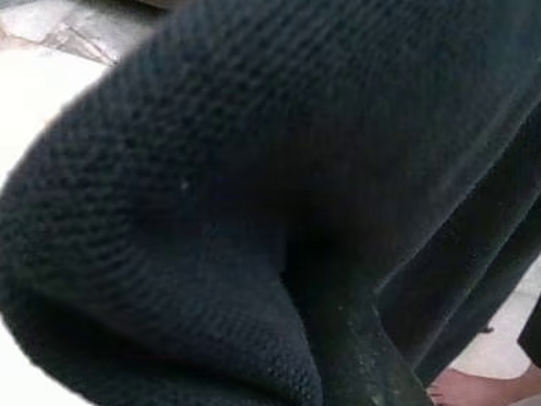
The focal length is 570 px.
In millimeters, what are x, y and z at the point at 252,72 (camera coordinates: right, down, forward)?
(-2, -14, 62)

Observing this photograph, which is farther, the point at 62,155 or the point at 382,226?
the point at 382,226

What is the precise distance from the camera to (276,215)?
64 mm

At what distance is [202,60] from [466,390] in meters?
0.991

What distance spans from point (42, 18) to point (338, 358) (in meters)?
1.549

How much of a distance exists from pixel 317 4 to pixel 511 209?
69mm

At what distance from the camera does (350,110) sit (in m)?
0.063

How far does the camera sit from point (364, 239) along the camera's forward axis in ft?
0.264

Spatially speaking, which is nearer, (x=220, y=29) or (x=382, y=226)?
(x=220, y=29)

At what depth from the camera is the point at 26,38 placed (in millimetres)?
1346

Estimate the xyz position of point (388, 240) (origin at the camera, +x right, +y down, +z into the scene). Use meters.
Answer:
(0.018, 0.006, 0.085)

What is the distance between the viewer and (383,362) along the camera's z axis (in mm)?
63

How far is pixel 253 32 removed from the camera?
0.202 feet

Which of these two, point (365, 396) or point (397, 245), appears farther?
point (397, 245)

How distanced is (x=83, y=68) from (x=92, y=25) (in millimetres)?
185

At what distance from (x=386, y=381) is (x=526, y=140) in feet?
0.211

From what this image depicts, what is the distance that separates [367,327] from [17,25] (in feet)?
4.998

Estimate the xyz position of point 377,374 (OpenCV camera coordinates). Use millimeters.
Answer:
(12, 19, 62)

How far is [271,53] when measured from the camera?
2.45 inches

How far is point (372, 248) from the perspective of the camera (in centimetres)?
8.3

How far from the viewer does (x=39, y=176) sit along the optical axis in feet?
0.189
